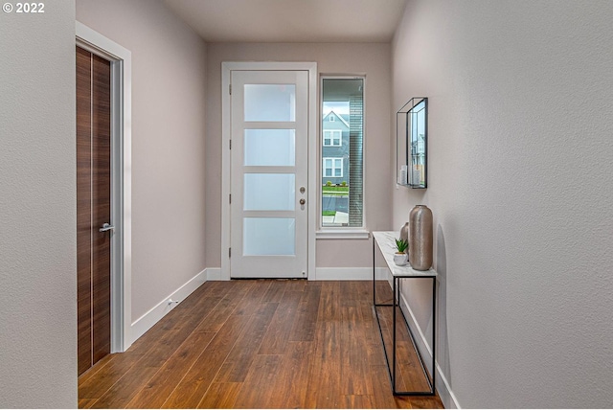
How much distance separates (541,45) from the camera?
1.34m

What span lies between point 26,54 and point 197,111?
3.75 m

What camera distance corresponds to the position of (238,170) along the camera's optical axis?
5363 millimetres

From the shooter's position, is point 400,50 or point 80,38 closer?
point 80,38

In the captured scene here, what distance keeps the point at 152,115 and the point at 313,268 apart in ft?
8.47

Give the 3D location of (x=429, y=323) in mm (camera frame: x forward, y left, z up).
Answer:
(2947, -779, -749)

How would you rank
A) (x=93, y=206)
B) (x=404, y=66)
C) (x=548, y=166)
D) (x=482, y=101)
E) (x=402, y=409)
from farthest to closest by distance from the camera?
(x=404, y=66) → (x=93, y=206) → (x=402, y=409) → (x=482, y=101) → (x=548, y=166)

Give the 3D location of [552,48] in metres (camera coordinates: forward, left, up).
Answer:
(1.27, -0.67, 0.43)

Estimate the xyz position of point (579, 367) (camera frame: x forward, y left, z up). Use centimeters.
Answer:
(112, -66, -39)

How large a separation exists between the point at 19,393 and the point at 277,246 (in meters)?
4.17

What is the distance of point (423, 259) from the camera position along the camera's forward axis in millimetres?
2639

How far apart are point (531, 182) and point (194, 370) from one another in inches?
89.9

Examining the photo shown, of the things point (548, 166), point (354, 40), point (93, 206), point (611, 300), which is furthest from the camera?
point (354, 40)

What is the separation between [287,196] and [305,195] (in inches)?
7.9

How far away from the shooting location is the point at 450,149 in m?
2.45

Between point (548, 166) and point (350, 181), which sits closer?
point (548, 166)

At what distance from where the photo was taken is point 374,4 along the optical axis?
160 inches

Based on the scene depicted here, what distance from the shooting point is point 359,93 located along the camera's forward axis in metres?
5.44

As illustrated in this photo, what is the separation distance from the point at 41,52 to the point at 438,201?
2.12 meters

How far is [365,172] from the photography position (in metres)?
5.39

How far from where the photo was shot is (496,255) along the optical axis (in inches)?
67.1

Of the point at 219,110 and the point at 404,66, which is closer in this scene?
the point at 404,66

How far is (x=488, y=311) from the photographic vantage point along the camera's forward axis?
179 cm
